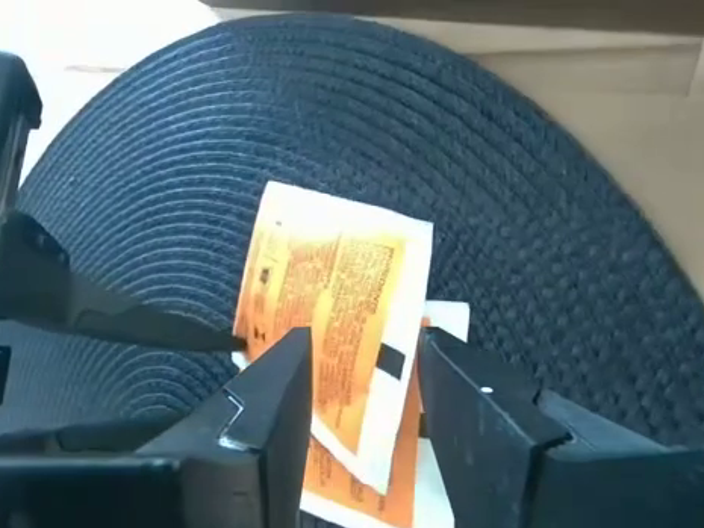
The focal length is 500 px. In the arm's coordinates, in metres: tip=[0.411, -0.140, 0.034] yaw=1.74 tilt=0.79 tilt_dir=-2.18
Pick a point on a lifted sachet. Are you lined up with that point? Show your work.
Lifted sachet: pixel (338, 309)
Spot straight below the gripper: (439, 354)
Gap right in the image ≈ -0.023 m
Gap up in the image ≈ 0.012 m
Image right, in the arm's axes = (cos(yaw), sin(yaw)) = (cos(1.74), sin(1.74)) = (-0.168, 0.986)
Image up, in the arm's axes = (-sin(yaw), cos(yaw)) = (-0.986, -0.168)
Move = gap right × image right + gap up × image up = -0.023 × (-0.168, 0.986) + 0.012 × (-0.986, -0.168) = (-0.008, -0.025) m
Target = tip + move = (0.411, -0.140) + (-0.008, -0.025) = (0.403, -0.165) m
Length of the move = √((-0.008)² + (-0.025)²) = 0.026 m
Lined up (within 0.02 m)? 0.026 ≥ 0.02, so no
